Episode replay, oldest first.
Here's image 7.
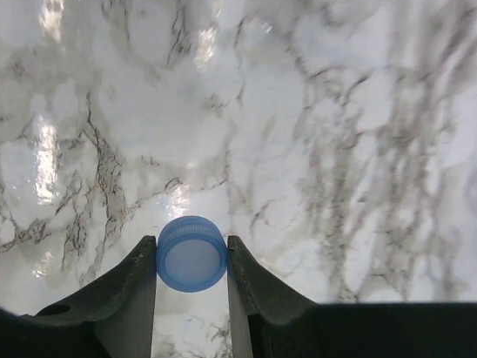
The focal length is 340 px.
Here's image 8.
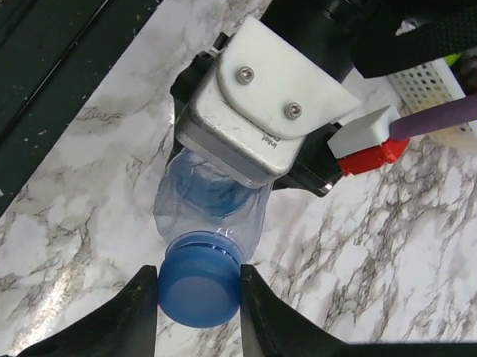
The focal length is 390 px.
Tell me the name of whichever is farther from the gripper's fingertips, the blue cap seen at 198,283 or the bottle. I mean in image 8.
bottle
